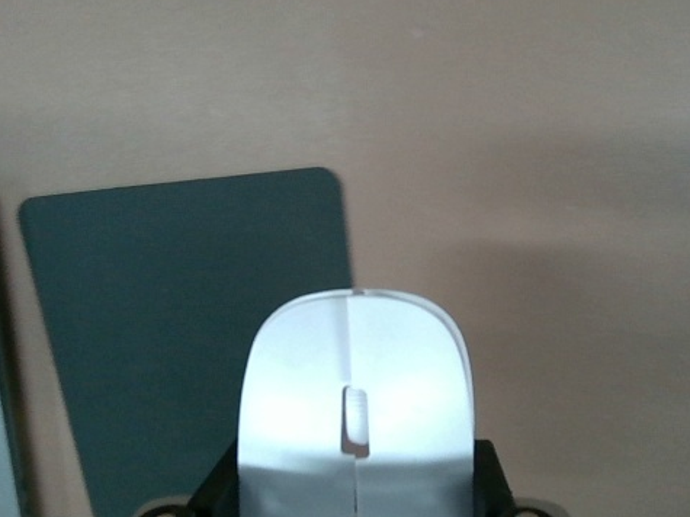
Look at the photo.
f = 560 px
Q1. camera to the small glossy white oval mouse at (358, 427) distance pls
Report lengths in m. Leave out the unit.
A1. 0.134

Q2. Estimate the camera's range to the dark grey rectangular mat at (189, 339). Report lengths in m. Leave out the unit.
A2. 0.288

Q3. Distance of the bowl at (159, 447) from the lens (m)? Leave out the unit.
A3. Not in this picture

